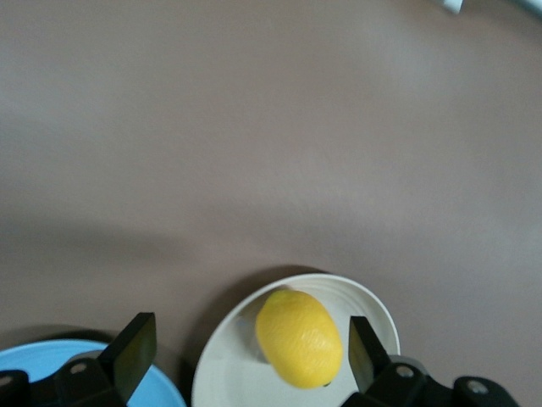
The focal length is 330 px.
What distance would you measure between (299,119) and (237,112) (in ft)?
0.18

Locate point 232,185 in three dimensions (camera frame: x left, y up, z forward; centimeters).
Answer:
(3.4, 1.8, 27.2)

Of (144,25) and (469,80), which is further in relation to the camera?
(469,80)

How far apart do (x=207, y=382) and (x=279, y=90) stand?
24.9cm

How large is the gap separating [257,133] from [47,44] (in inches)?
6.23

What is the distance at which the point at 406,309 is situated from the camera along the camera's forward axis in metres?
0.34

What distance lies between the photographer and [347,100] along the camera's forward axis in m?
0.29

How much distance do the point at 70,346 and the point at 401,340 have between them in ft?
0.99

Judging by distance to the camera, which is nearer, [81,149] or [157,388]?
[81,149]

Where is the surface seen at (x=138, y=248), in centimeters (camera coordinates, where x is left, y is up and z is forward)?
(10.6, -3.2, 25.6)

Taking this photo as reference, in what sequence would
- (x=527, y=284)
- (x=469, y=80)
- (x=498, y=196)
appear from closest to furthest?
(x=469, y=80)
(x=498, y=196)
(x=527, y=284)

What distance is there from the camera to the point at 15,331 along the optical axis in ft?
0.78

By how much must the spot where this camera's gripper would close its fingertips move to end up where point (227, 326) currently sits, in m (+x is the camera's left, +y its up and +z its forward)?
(0.028, -0.036, 0.106)

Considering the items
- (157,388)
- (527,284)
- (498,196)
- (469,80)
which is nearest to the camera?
(157,388)

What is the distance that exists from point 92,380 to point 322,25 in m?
0.29

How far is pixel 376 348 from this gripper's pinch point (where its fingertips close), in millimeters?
66

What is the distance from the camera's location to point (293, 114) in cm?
28.1

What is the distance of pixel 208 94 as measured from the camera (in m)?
0.26

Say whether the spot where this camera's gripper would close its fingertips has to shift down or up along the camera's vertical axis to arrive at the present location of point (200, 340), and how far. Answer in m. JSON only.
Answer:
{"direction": "down", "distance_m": 0.051}

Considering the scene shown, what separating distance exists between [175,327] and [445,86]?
337 millimetres

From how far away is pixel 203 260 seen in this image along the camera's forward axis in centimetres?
27.2

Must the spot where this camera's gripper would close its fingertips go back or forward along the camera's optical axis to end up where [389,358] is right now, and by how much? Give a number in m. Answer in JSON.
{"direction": "back", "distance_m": 0.047}

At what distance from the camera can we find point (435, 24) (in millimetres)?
312

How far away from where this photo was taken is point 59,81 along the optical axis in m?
0.23

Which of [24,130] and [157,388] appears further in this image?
[157,388]

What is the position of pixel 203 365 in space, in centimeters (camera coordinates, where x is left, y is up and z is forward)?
(5.6, -12.7, 26.1)

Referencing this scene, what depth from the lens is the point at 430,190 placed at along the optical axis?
1.088 feet
